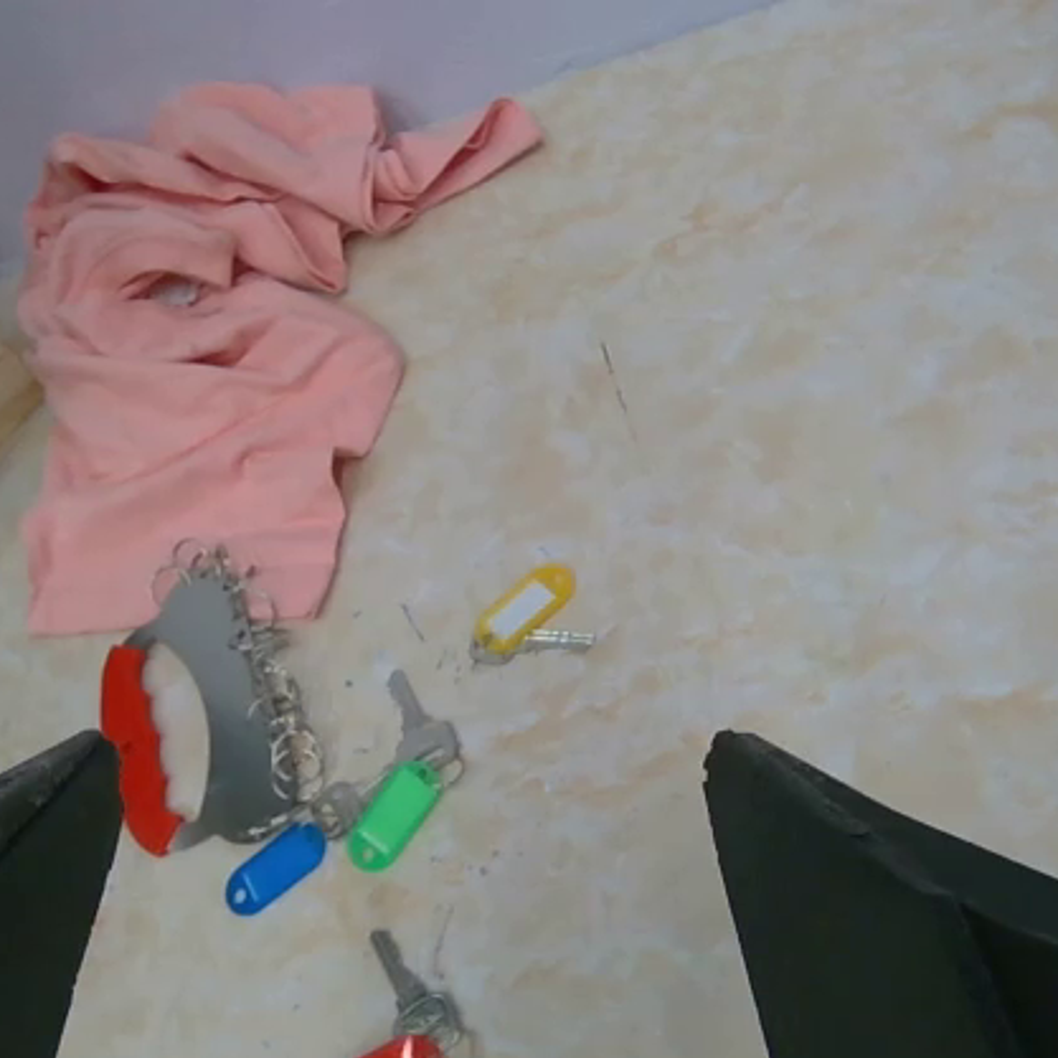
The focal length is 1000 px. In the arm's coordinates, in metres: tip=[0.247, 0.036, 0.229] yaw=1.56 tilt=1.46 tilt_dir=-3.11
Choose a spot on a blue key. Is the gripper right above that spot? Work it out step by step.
Blue key: pixel (272, 874)
Where the gripper would land: (680, 1027)
Error right in the image: about -0.156 m
Error up in the image: about 0.069 m
Image right, in the arm's axes = (cos(yaw), sin(yaw)) = (cos(1.56), sin(1.56)) = (0.011, 1.000)
Image up, in the arm's axes = (-sin(yaw), cos(yaw)) = (-1.000, 0.011)
Move = error right * image right + error up * image up = -0.156 * (0.011, 1.000) + 0.069 * (-1.000, 0.011) = (-0.071, -0.155) m
New position = tip + move = (0.247, 0.036) + (-0.071, -0.155) = (0.176, -0.119) m
Length of the move = sqrt((-0.071)^2 + (-0.155)^2) = 0.170 m
Lined up (within 0.02 m)? 0.170 >= 0.02, so no
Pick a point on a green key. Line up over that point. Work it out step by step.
Green key: pixel (407, 797)
Where the gripper would land: (680, 1027)
Error right in the image: about -0.096 m
Error up in the image: about 0.092 m
Image right, in the arm's axes = (cos(yaw), sin(yaw)) = (cos(1.56), sin(1.56)) = (0.011, 1.000)
Image up, in the arm's axes = (-sin(yaw), cos(yaw)) = (-1.000, 0.011)
Move = error right * image right + error up * image up = -0.096 * (0.011, 1.000) + 0.092 * (-1.000, 0.011) = (-0.093, -0.095) m
New position = tip + move = (0.247, 0.036) + (-0.093, -0.095) = (0.154, -0.059) m
Length of the move = sqrt((-0.093)^2 + (-0.095)^2) = 0.133 m
Lined up before the move (within 0.02 m)? 0.133 >= 0.02, so no
